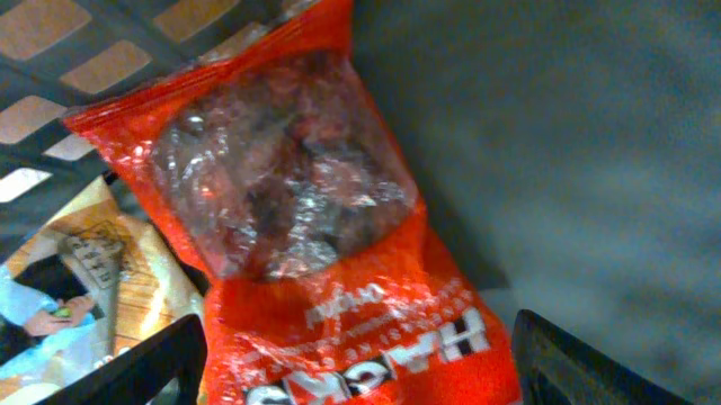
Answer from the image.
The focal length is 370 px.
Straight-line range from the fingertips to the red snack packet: 1.1 inches.
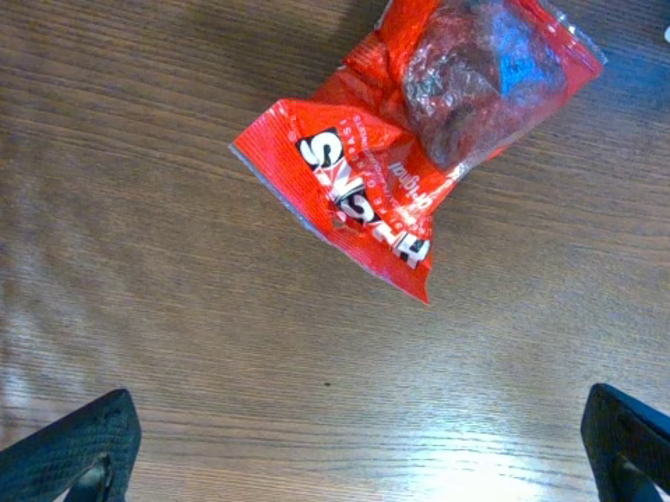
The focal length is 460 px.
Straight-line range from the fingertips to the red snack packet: 6.2 inches.
